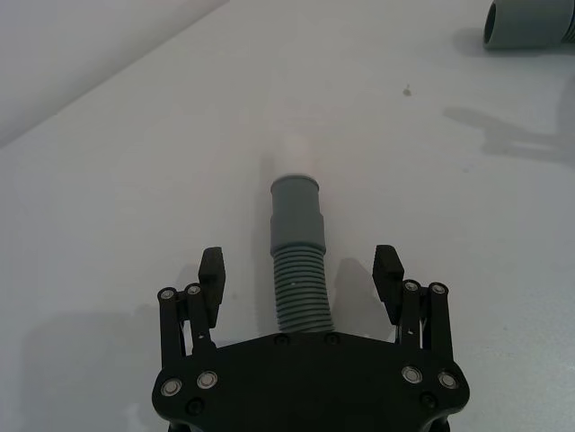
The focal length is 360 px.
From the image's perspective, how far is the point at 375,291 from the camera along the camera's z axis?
150mm

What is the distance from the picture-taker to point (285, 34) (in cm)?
22.3

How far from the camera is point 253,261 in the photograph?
6.25 inches

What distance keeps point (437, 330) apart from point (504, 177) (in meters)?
0.095

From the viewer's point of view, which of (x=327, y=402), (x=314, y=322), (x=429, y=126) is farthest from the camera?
(x=429, y=126)

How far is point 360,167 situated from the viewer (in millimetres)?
178

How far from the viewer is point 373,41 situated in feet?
0.718

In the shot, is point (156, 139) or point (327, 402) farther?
point (156, 139)

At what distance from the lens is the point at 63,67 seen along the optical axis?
22.2 cm

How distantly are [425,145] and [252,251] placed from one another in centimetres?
10.5

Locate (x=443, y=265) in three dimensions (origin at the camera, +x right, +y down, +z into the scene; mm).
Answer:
(68, 21, 154)

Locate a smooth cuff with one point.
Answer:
[296, 211]

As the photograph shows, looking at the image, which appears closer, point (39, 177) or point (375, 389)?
point (375, 389)

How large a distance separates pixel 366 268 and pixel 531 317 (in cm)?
6.9

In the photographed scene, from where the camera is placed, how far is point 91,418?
13.1 centimetres

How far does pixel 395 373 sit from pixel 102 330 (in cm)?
11.7

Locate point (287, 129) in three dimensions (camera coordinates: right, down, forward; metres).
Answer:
(0.001, -0.047, 0.190)

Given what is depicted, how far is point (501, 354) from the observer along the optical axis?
13.7 centimetres
